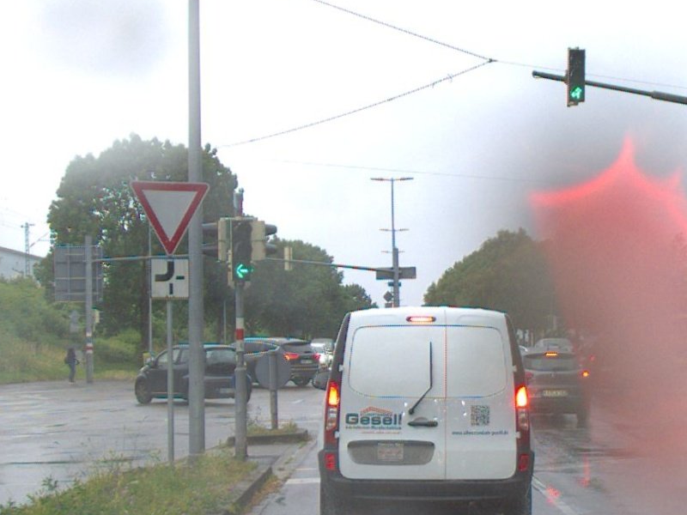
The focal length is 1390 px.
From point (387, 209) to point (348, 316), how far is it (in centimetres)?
84

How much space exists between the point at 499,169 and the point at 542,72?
480 inches

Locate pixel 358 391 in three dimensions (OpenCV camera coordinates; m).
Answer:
(0.11, 0.98, 10.60)

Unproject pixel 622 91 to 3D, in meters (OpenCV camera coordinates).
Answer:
(4.67, -2.65, 23.17)

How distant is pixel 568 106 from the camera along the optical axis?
22579mm

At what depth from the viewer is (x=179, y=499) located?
39.3 ft

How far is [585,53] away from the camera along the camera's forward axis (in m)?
22.4

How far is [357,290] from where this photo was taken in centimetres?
1064

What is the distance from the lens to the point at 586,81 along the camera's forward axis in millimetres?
22687

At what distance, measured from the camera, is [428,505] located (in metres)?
10.4

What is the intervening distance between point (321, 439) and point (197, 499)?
141cm

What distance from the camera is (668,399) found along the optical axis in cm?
3576

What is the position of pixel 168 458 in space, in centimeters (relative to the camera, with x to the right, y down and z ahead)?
(-178, 196, 1420)

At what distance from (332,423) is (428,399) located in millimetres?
760

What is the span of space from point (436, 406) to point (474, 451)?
1.44 ft

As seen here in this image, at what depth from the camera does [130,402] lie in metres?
14.5

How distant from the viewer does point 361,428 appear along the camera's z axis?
10573mm

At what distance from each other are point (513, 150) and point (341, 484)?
2764 millimetres
